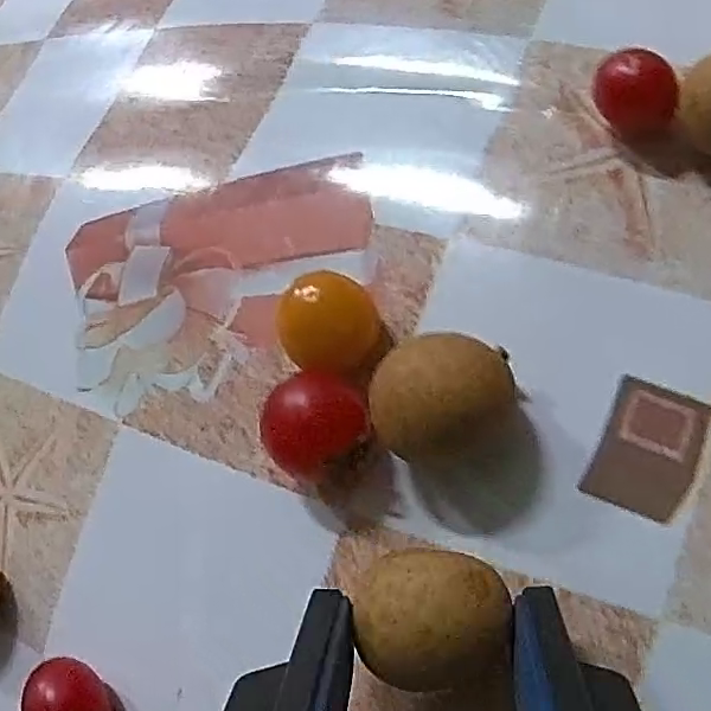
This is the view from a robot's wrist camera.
Would it be wrong to deny that the small red tomato located at [633, 88] is to the right of the tan round fruit located at [429, 613], from the camera's perspective?
Answer:
yes
If a gripper meant to grasp the leftmost of the tan round fruit located at [429, 613] or the small red tomato located at [633, 88] in the image slipped onto the other one, which did it end up grasping?
Answer:
the small red tomato
Which side of the photo, top or bottom, should a crop start from so that the tan round fruit located at [429, 613] disappears before the small red tomato located at [633, 88]?
Answer:
bottom
